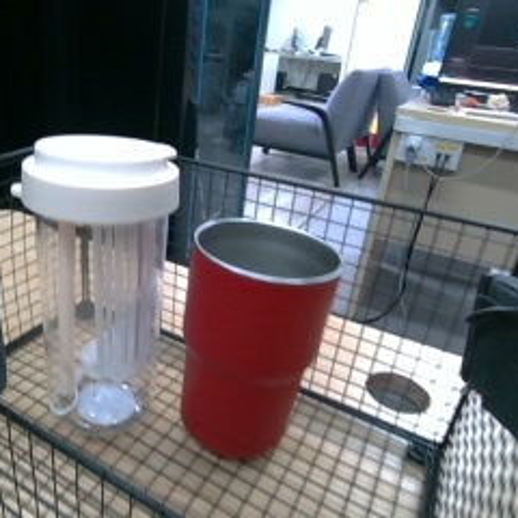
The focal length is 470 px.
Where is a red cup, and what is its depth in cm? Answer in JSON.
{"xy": [275, 339], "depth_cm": 24.0}
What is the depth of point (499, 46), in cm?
153.8
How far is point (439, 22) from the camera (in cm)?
408.4
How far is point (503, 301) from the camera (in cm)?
8.1
